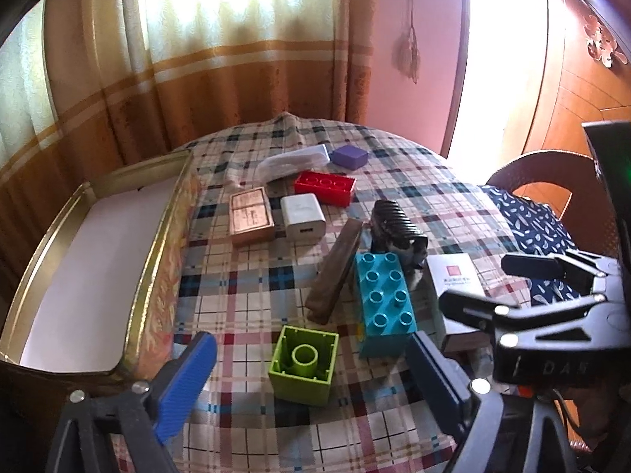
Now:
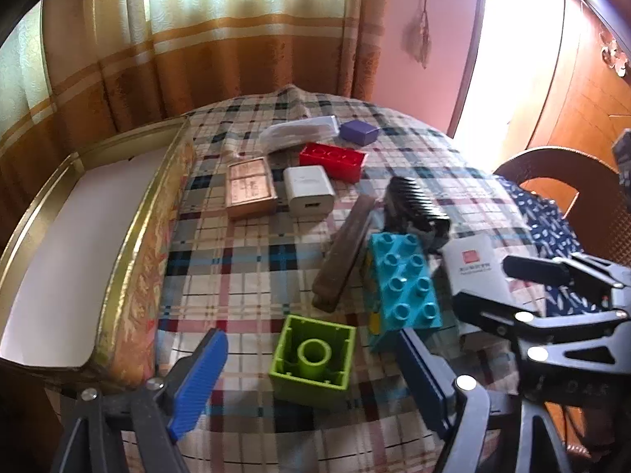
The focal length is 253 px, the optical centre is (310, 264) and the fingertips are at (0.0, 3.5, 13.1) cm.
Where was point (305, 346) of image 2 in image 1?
[297, 350]
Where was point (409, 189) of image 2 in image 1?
[391, 210]
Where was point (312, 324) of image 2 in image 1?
[303, 332]
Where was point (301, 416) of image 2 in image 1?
[299, 413]
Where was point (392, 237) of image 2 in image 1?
[373, 257]
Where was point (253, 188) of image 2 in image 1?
[253, 217]
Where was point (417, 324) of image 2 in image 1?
[396, 330]
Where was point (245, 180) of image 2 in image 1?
[246, 209]
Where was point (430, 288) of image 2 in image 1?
[407, 299]
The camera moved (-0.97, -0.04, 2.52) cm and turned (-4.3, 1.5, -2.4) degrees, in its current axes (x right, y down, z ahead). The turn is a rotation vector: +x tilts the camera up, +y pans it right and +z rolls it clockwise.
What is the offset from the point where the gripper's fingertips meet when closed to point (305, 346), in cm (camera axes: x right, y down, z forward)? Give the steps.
Same point in image 1: (297, 350)
Lens distortion: small
Corrected for the turn = (297, 350) rotated by (4.3, -1.5, 2.4) degrees = (288, 329)
Disparity in x = 288 - 305 = -17 px
Pixels from centre = 288 - 310 = -22 px
Depth = (focal length * move right - pixels from centre * move ahead) / disparity = (253 * (-0.97) - (-22) * 2.52) / (-17) = (-245.41 - (-55.44)) / (-17) = -189.97 / (-17) = 11.2 cm
Right of the camera = (x - centre x) * depth / focal length = (305 - 310) * 11.2 / 253 = -0.2 cm
Down from the camera = (y - centre y) * depth / focal length = (346 - 264) * 11.2 / 253 = 3.6 cm
Offset = (right, down, depth) - fingertips = (-0.2, 3.6, 11.2) - (0.0, 3.5, 13.1) = (-0.2, 0.1, -1.9) cm
Would closing now pinch that exact spot? yes
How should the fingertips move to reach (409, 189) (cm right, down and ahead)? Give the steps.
Same point in image 1: (391, 210)
Lens distortion: too large to triangulate
Estimated depth ~ 18.0 cm
Right of the camera ~ 7.8 cm
Down from the camera ~ -5.9 cm
Offset = (right, down, depth) - fingertips = (7.8, -5.9, 18.0) - (0.0, 3.5, 13.1) = (7.8, -9.4, 4.9) cm
Would closing now pinch that exact spot? no
